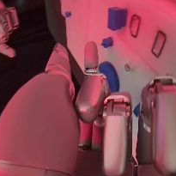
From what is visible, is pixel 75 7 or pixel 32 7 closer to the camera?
pixel 75 7

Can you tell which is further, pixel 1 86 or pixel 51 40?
pixel 51 40

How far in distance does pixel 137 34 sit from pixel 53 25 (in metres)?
0.507

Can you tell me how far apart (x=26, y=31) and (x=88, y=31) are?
1.121 m

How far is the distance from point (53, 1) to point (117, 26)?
40.9 cm

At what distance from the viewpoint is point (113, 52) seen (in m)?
0.206

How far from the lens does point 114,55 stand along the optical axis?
207mm

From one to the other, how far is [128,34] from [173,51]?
68 millimetres

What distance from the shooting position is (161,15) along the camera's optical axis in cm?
10.4

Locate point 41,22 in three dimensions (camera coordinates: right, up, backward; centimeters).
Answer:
(-46.9, 54.4, -106.9)

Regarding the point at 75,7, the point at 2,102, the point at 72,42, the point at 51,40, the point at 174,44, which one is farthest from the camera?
the point at 51,40

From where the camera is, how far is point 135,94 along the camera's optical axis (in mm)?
188

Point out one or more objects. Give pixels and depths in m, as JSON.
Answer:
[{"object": "disc", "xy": [111, 75], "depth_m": 0.216}]

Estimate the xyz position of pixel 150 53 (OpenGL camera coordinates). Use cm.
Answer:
(7.8, 3.3, -13.2)

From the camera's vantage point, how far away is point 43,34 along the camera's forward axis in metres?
1.188

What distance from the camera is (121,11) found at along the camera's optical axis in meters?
0.136

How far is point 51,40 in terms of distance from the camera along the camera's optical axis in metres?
1.105

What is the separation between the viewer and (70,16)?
0.283 meters
